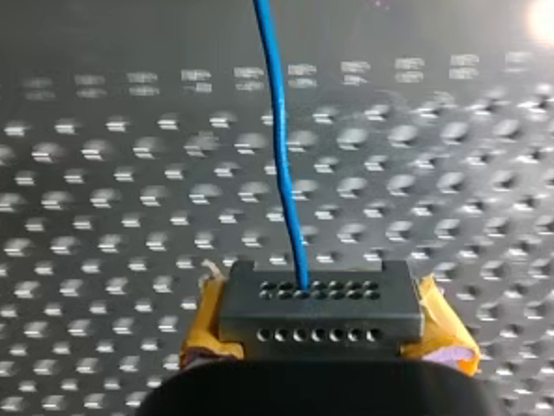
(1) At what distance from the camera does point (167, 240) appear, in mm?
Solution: About 241 mm.
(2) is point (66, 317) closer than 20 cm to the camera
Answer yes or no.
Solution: No.
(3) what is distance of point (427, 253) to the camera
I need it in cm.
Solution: Its depth is about 23.7 cm.
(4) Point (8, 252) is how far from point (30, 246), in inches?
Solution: About 0.4 in, straight-line.
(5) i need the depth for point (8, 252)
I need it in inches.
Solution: Somewhere near 9.7 in.
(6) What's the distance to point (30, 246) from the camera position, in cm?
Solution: Looks like 24.7 cm.
